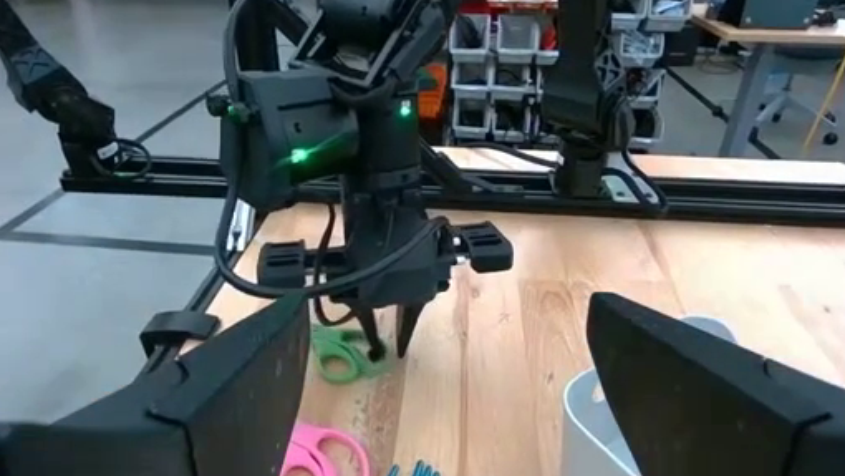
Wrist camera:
need to line up on the green scissors at (343, 355), how much each way
Round it.
left by 5 cm and down by 19 cm
camera to the green scissors at (343, 355) distance pls
Round it.
42 cm
